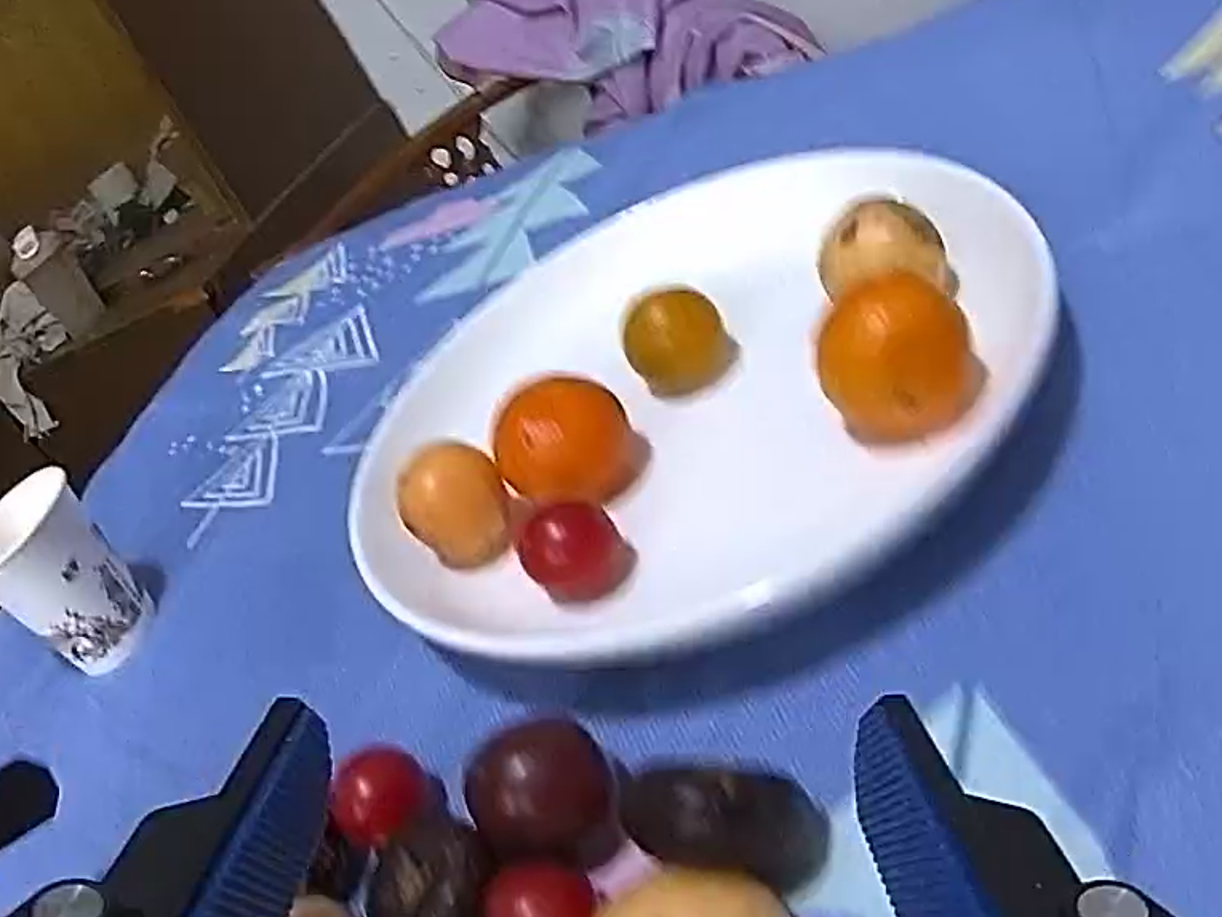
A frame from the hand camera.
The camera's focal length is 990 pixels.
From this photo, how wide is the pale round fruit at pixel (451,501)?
36 mm.

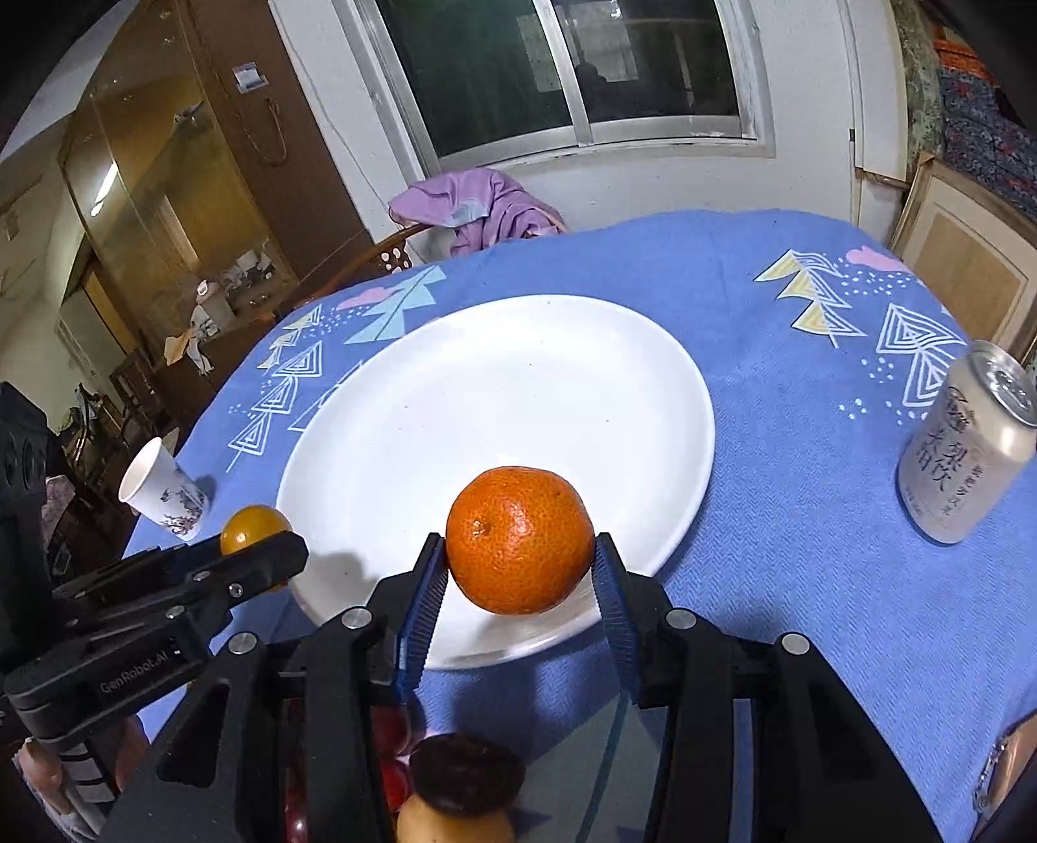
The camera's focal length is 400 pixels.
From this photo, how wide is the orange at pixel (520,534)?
43 mm.

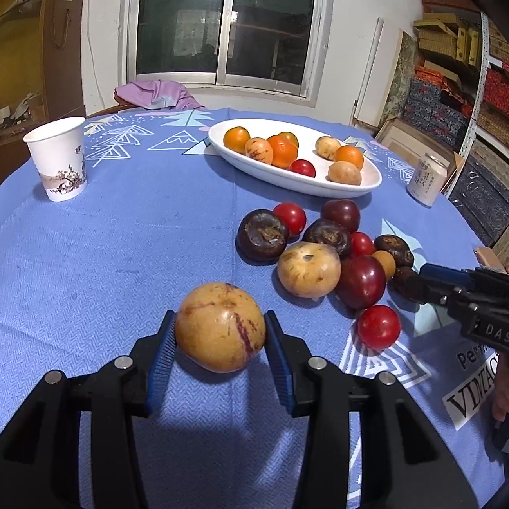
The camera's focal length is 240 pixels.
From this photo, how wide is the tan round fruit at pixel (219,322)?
41 mm.

